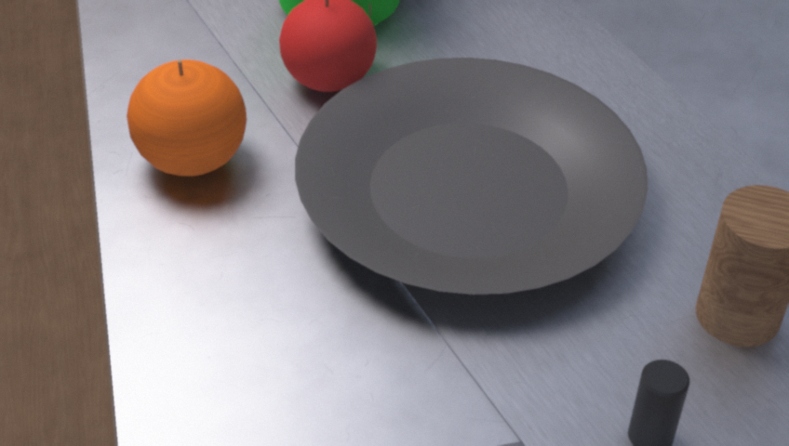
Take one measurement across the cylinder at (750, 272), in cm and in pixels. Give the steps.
Physical size ~ 9.1 cm
Endpoints: (731, 344), (773, 187)
Size in the image = sqrt((773 - 731)**2 + (344 - 187)**2) = 163 px
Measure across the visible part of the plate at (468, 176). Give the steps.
Physical size ~ 21.4 cm
Endpoints: (295, 176), (647, 176)
Size in the image = 647 - 295 = 352 px
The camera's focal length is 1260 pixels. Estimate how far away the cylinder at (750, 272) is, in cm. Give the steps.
Depth = focal length * physical size / size in the image = 1260 * 9.1 / 163 = 70.3 cm
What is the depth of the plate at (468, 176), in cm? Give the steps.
Depth = focal length * physical size / size in the image = 1260 * 21.4 / 352 = 76.6 cm
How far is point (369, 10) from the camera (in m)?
0.896
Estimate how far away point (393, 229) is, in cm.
76.1
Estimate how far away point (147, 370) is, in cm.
68.9
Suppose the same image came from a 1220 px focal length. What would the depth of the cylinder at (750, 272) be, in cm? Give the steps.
Depth = focal length * physical size / size in the image = 1220 * 9.1 / 163 = 68.1 cm
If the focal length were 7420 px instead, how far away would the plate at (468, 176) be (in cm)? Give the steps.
Depth = focal length * physical size / size in the image = 7420 * 21.4 / 352 = 451.1 cm
